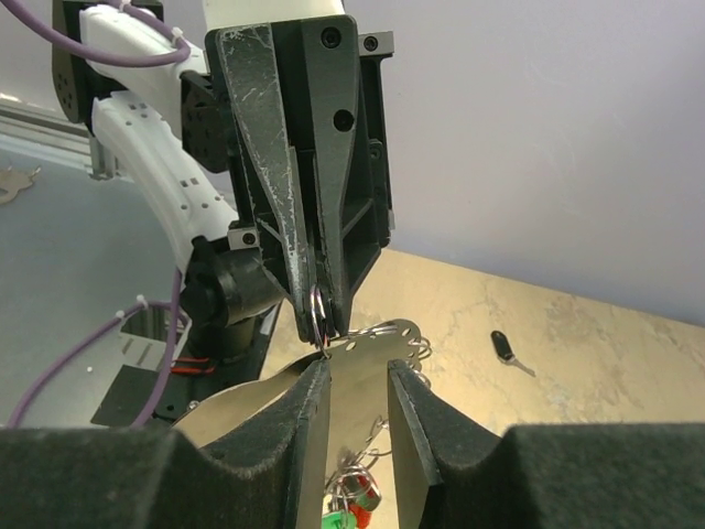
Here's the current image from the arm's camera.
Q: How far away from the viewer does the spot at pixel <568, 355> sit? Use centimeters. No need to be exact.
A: 65 cm.
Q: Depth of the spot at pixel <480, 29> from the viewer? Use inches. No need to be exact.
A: 23 in.
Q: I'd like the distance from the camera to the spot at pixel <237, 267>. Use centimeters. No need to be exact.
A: 42 cm.
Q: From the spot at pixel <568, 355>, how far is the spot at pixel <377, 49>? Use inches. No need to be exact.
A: 22 in.
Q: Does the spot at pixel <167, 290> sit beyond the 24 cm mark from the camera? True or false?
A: True.
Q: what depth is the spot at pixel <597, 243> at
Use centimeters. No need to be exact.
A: 74 cm.
